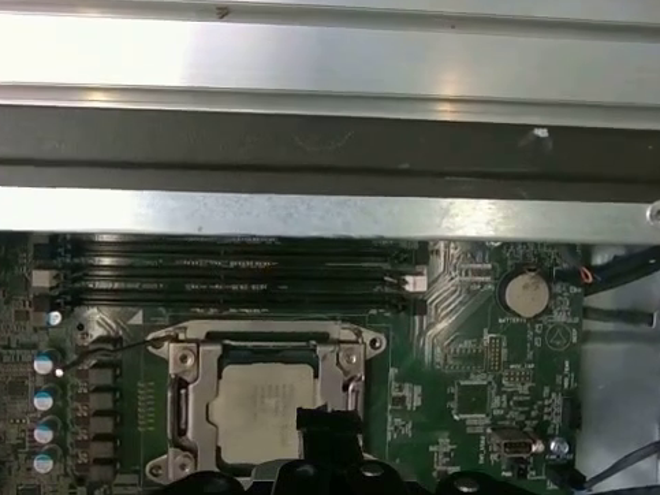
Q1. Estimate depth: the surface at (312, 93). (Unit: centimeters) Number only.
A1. 26

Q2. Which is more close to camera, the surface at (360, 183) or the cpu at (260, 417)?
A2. surface at (360, 183)

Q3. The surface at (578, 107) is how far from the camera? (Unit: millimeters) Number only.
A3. 276

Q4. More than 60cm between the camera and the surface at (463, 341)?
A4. no

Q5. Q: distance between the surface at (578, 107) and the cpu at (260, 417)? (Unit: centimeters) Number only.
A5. 22

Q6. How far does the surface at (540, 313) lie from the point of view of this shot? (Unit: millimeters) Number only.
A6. 253

